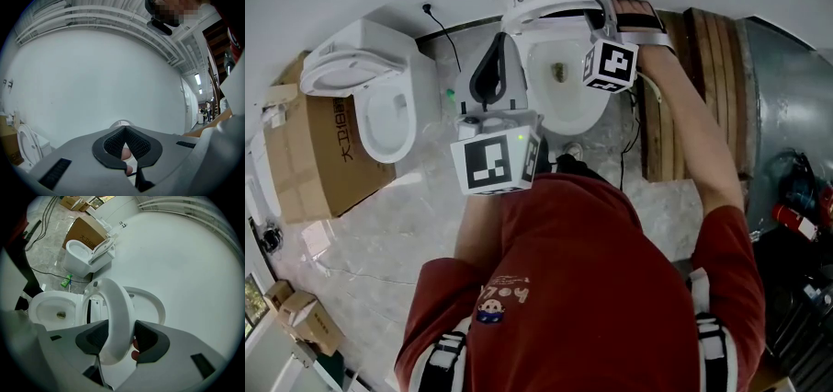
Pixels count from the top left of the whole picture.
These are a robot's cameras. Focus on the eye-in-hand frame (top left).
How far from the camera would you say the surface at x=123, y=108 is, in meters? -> 0.567 meters
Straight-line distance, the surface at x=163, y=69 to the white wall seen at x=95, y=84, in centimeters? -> 135.1 centimeters
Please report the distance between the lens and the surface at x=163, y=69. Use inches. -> 41.0 inches
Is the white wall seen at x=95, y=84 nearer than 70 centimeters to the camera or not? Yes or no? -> Yes
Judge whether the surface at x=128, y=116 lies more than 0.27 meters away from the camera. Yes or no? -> Yes
